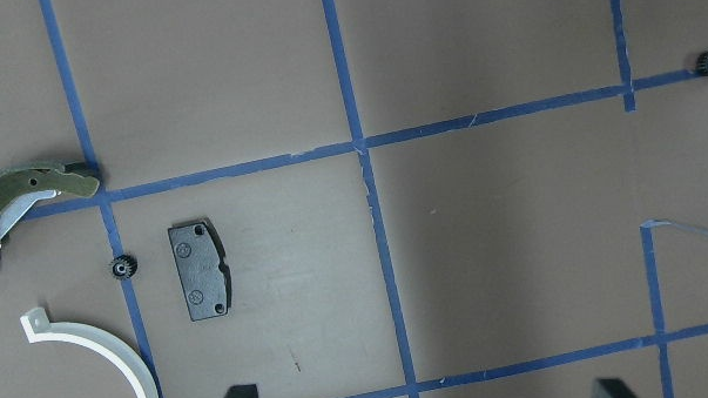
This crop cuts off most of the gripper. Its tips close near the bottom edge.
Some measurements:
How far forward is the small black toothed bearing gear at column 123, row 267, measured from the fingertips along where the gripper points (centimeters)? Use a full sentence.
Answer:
The gripper's remaining advance to be level with the small black toothed bearing gear at column 123, row 267 is 33.1 centimetres.
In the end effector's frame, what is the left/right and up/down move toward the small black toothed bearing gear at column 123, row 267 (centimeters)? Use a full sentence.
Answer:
In gripper coordinates, pointing the fingers straight at the small black toothed bearing gear at column 123, row 267 calls for a shift of 24.7 centimetres to the left and 4.3 centimetres down.
